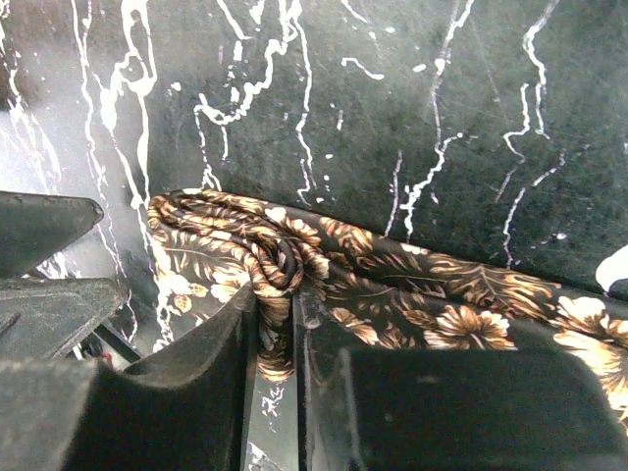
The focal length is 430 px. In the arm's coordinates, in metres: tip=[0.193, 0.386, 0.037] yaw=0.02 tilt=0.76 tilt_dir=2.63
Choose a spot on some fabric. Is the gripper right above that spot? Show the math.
Fabric: at (413, 298)
Spot straight below the gripper: (312, 263)
Error right in the image ≈ 0.046 m
Error up in the image ≈ 0.011 m (measured parallel to the ground, though from here the point appears below the landing spot)
Image right, in the arm's axes = (cos(yaw), sin(yaw)) = (cos(0.02), sin(0.02)) = (1.000, 0.020)
Image up, in the arm's axes = (-sin(yaw), cos(yaw)) = (-0.020, 1.000)
Move = error right × image right + error up × image up = 0.046 × (1.000, 0.020) + 0.011 × (-0.020, 1.000) = (0.046, 0.012) m
New position = tip + move = (0.193, 0.386) + (0.046, 0.012) = (0.239, 0.398) m
Distance to move = √(0.046² + 0.012²) = 0.048 m
Lined up (within 0.02 m)? 0.048 ≥ 0.02, so no
